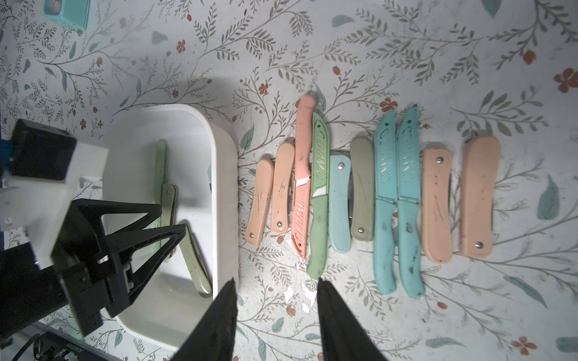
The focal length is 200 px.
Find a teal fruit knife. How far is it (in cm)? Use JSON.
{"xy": [384, 138], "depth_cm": 20.1}
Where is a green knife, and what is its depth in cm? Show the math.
Pixel: (320, 168)
Edges: (316, 279), (322, 120)
Apparent size = √((322 - 316)² + (279 - 120)²) = 159 px
Real size ≈ 16.5 cm
Depth = focal length · real size / apparent size = 200 · 16.5 / 159 = 20.8 cm
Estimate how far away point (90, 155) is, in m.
0.16
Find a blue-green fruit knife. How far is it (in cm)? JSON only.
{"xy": [408, 143], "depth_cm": 19.4}
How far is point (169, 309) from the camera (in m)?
0.24
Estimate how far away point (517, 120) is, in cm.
17.3
